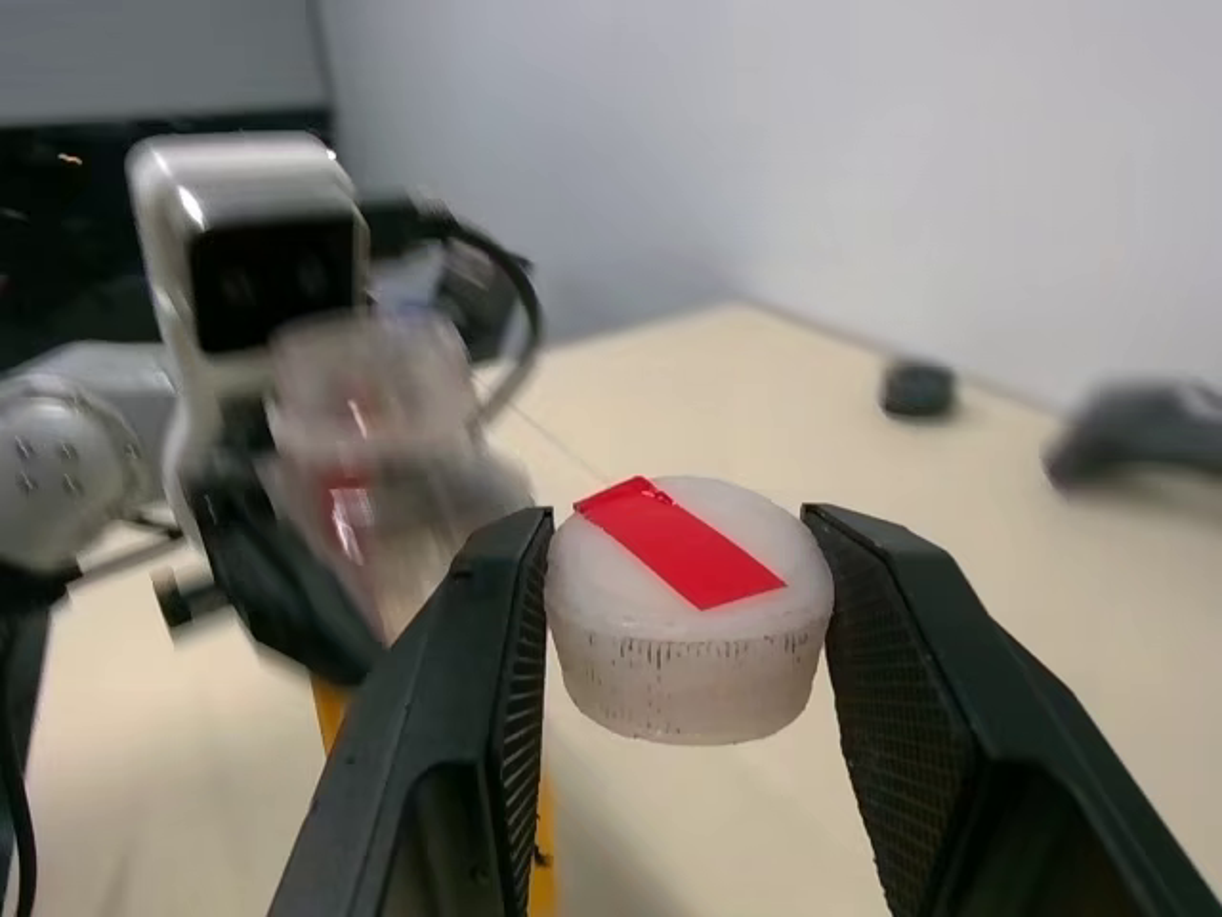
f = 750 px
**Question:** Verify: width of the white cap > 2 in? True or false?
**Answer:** False.

